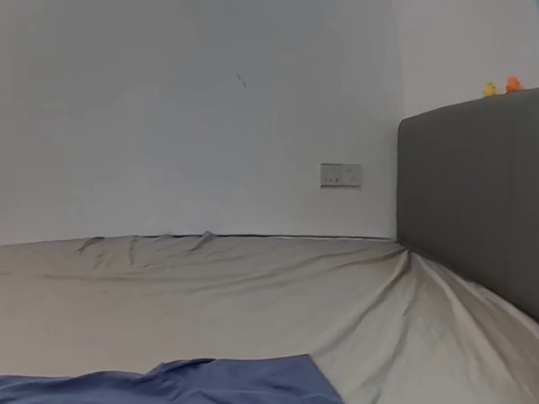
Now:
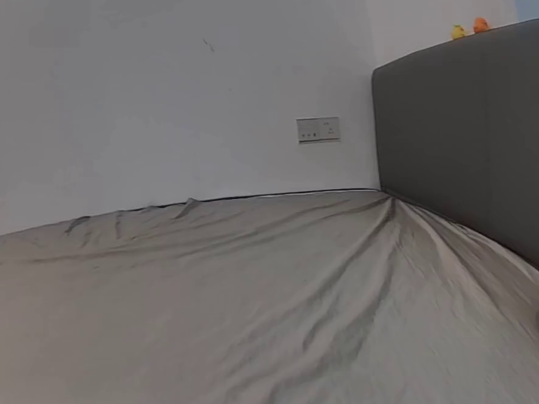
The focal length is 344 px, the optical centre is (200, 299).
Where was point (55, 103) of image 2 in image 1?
[83, 120]
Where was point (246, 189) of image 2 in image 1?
[263, 229]
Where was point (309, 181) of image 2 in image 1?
[327, 227]
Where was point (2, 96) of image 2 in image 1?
[32, 105]
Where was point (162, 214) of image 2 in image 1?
[178, 245]
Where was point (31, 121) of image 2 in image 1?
[57, 134]
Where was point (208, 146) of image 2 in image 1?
[230, 182]
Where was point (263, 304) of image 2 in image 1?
[276, 350]
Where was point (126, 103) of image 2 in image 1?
[154, 129]
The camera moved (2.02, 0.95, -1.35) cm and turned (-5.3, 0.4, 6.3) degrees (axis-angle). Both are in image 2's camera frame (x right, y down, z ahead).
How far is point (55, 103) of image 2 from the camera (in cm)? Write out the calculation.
Match in image 1: (83, 120)
Lens distortion: too large to triangulate
Depth by eye ≈ 124.7 cm
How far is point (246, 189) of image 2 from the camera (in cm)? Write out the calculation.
Match in image 1: (263, 229)
Lens distortion: small
With the camera's turn undone = (263, 229) rotated by (5.3, -0.4, -6.3) degrees = (252, 189)
Parallax in x = 252 − 246 = 6 px, too small to triangulate
Depth by eye ≈ 137.5 cm
